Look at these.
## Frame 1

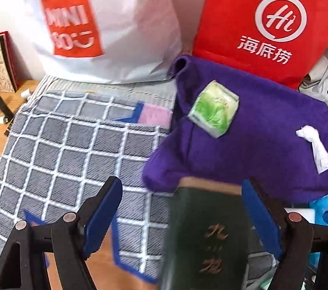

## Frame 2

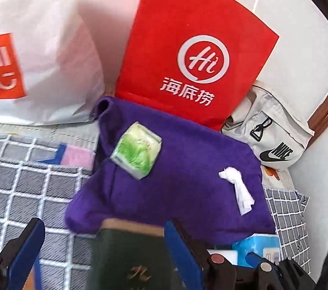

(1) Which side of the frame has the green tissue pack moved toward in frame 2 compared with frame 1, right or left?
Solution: Left.
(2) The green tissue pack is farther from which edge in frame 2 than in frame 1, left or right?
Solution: Right.
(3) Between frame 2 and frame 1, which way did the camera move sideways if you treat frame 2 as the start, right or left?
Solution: Left.
